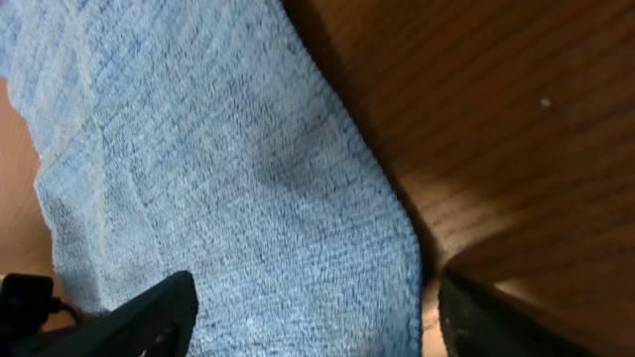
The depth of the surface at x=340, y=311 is 11.3 cm.
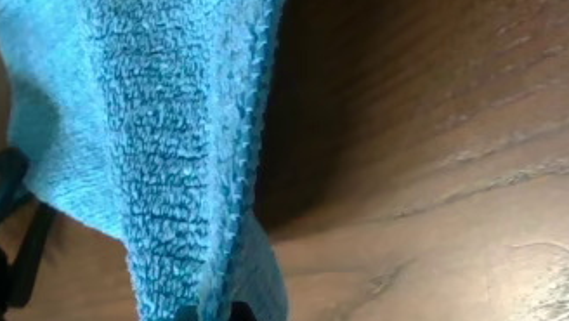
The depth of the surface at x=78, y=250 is 32.0 cm.
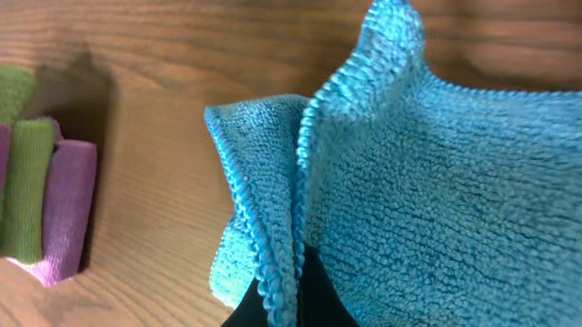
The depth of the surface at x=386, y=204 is 11.9 cm.
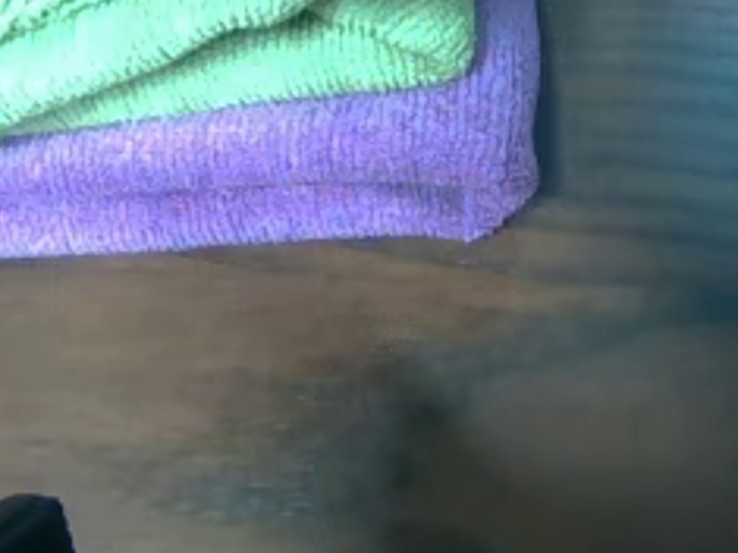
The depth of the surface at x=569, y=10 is 21.0 cm.
